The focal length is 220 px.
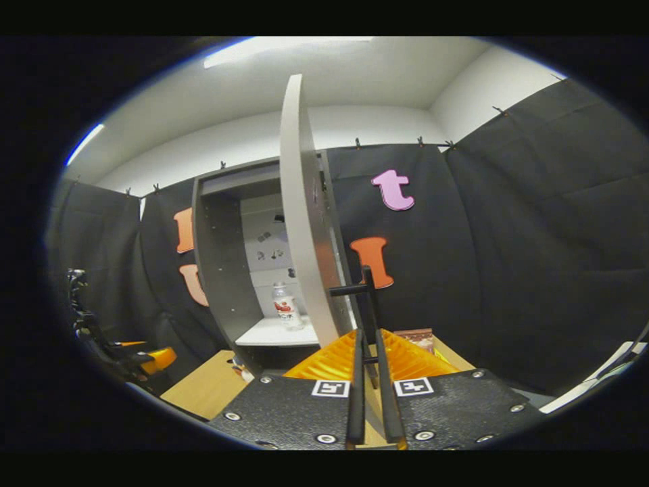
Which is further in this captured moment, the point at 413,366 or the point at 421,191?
the point at 421,191

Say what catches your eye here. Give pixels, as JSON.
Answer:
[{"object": "door", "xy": [304, 223]}, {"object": "bottle", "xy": [283, 308]}, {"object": "small printed box", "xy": [417, 336]}]

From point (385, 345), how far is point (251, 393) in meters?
0.081

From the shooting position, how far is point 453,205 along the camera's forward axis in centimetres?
108.0

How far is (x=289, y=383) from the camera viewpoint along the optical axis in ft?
0.225

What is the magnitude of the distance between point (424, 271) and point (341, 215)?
562 mm

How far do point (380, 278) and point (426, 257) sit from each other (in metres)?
0.284

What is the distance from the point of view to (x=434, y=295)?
1017mm

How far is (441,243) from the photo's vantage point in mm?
1058

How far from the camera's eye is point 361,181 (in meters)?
1.182

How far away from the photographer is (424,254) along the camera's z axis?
3.466 ft

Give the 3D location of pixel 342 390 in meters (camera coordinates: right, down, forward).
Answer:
(0.004, 0.061, 0.062)

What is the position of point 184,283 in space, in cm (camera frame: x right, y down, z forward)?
(-82.6, 24.8, 104.0)

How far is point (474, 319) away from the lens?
970 mm

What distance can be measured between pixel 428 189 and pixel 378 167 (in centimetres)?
33.4

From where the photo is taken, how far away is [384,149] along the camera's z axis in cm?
120.7

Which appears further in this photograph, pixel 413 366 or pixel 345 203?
pixel 345 203
